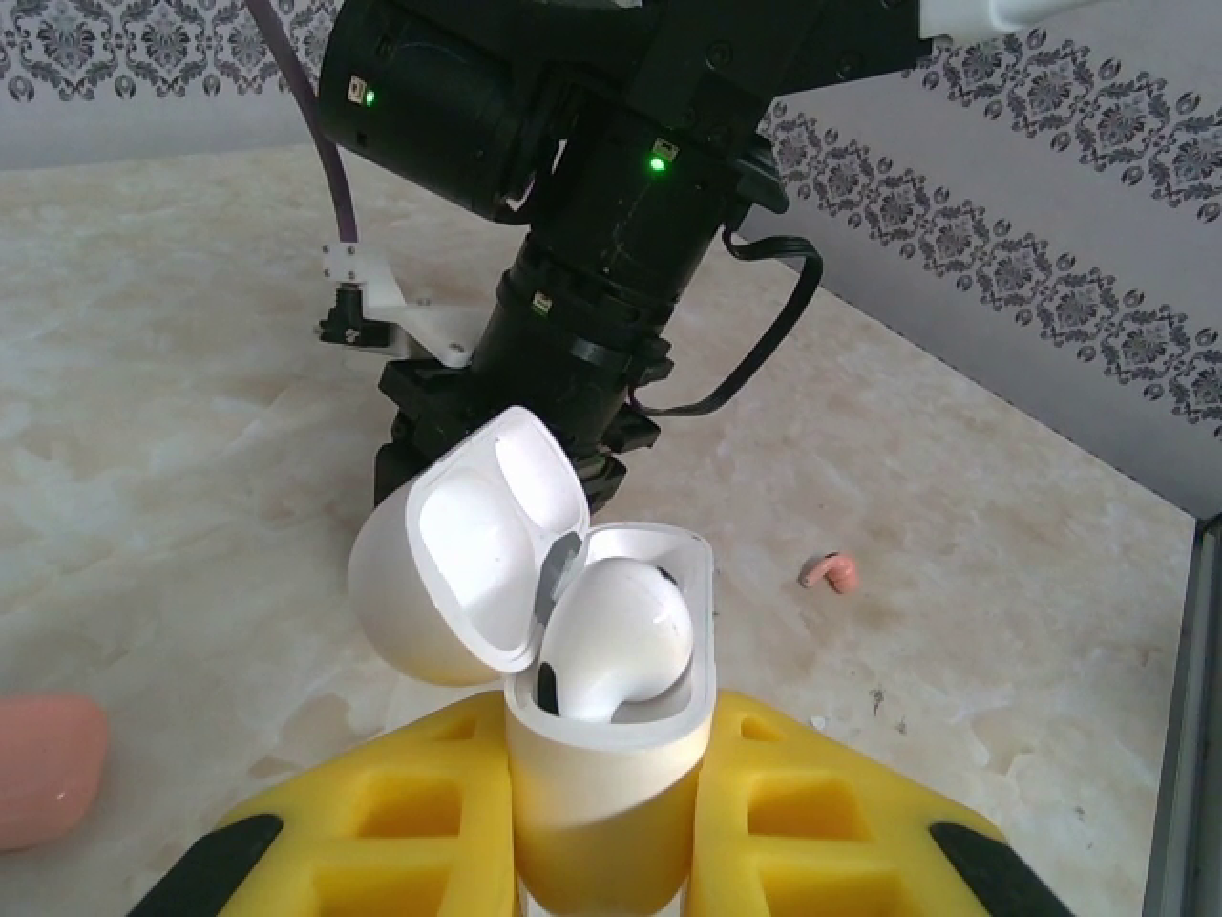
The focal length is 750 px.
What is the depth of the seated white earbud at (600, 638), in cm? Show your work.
Actual size ≈ 1.5 cm
Edge pixels: (547, 630), (691, 652)
Apparent size = √((691 - 547)² + (652 - 630)²) = 146 px
Depth = focal length × actual size / apparent size = 750 × 1.5 / 146 = 7.7 cm
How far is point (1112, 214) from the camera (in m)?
0.599
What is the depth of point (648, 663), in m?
0.074
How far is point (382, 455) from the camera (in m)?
0.271
